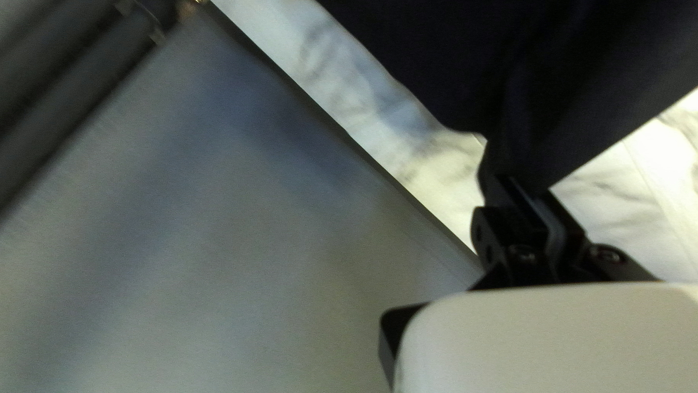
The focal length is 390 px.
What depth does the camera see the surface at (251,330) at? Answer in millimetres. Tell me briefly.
Around 255 millimetres.
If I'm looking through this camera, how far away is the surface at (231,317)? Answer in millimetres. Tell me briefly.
About 249 millimetres from the camera.
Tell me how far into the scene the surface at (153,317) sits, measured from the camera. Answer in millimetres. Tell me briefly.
It's 223 millimetres away.
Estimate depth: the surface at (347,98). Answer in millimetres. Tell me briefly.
I'd estimate 278 millimetres.
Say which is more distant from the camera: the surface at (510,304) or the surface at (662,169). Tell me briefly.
Farther: the surface at (662,169)
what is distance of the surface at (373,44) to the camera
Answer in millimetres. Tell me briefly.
About 223 millimetres from the camera.
